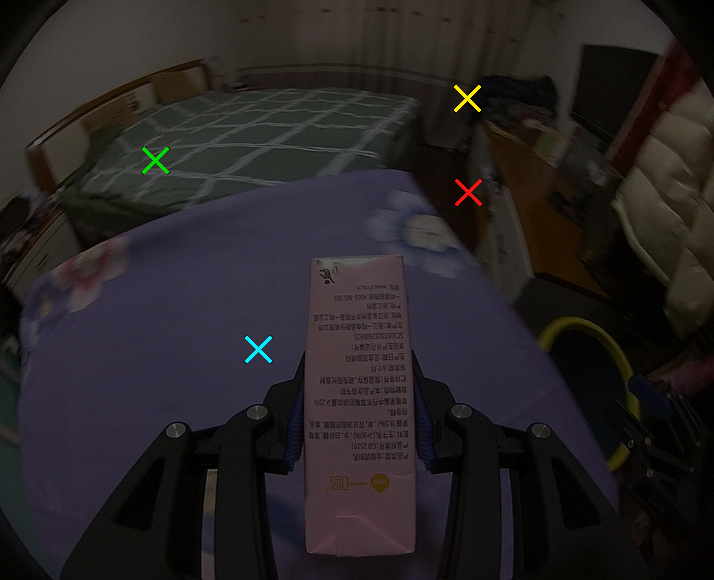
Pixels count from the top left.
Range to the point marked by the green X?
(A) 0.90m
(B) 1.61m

A

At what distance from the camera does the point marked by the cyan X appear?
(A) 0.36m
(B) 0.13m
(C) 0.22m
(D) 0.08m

C

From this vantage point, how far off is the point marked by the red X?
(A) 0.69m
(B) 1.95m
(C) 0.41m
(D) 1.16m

B

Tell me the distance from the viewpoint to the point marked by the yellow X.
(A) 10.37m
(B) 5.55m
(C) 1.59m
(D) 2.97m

C

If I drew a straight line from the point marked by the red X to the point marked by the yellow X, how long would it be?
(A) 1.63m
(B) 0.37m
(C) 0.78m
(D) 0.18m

C

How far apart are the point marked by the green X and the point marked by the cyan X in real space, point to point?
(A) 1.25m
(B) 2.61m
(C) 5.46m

A

